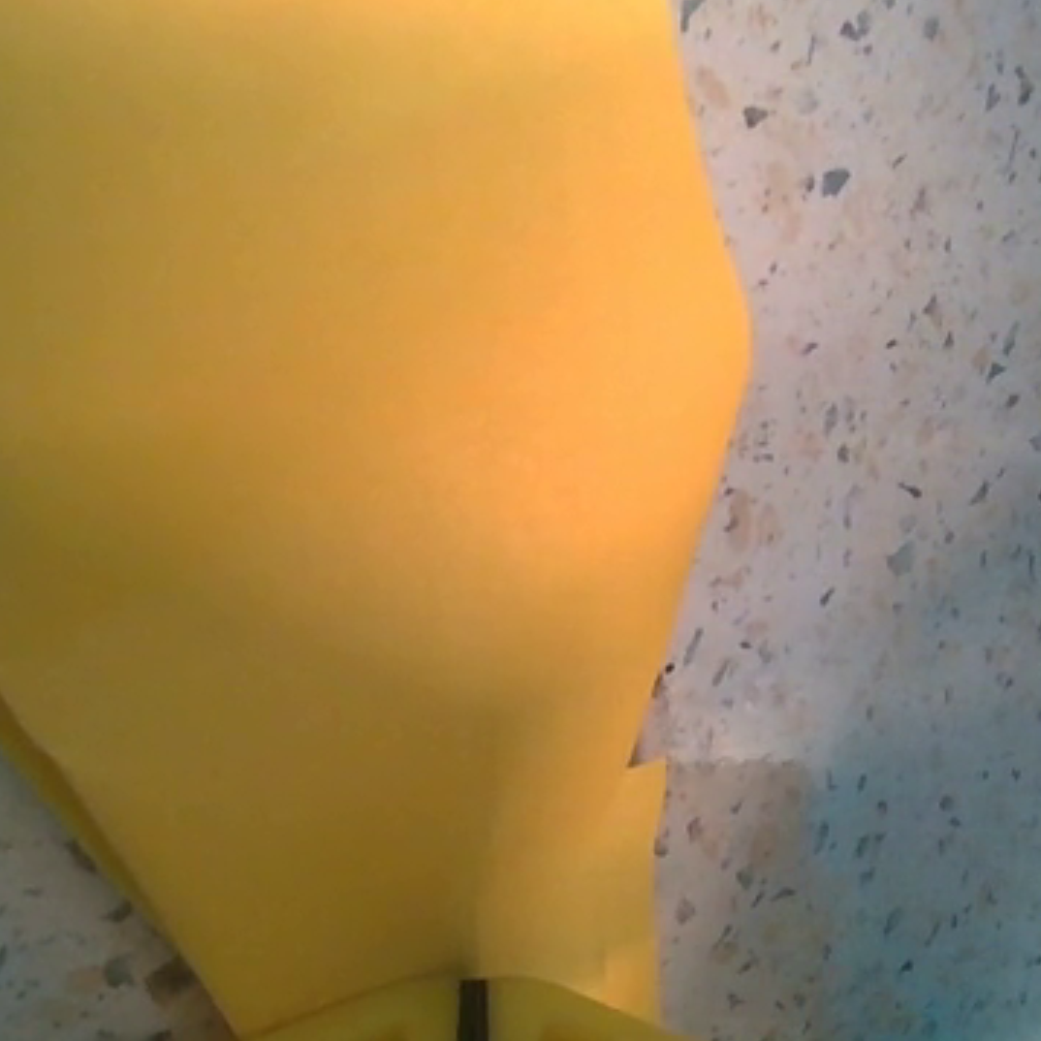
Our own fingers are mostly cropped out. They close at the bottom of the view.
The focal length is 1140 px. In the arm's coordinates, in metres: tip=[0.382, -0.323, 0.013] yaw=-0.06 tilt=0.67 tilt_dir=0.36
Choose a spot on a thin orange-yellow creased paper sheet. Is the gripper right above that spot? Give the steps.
Thin orange-yellow creased paper sheet: pixel (251, 353)
Going straight down, the gripper lands at: (470, 1029)
Offset right in the picture ~ -0.018 m
Offset up in the picture ~ 0.054 m
Picture right, in the arm's axes = (cos(yaw), sin(yaw)) = (cos(-0.06), sin(-0.06)) = (0.998, -0.060)
Picture up, in the arm's axes = (-sin(yaw), cos(yaw)) = (0.060, 0.998)
Move = offset right * picture right + offset up * picture up = -0.018 * (0.998, -0.060) + 0.054 * (0.060, 0.998) = (-0.015, 0.055) m
Target = tip + move = (0.382, -0.323) + (-0.015, 0.055) = (0.367, -0.268) m
Length of the move = sqrt((-0.015)**2 + 0.055**2) = 0.057 m
Lined up (within 0.02 m)? 0.057 >= 0.02, so no
